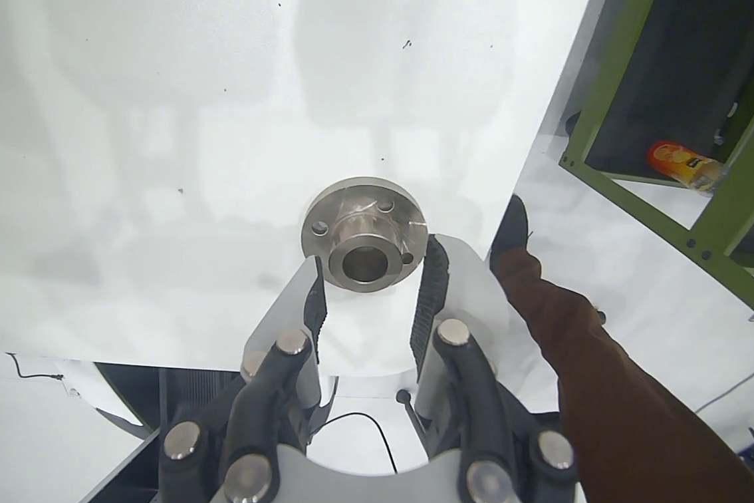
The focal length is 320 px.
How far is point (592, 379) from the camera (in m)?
0.513
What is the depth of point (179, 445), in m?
0.066
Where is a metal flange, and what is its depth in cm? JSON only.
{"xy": [360, 203], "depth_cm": 13.3}
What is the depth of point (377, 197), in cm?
13.2
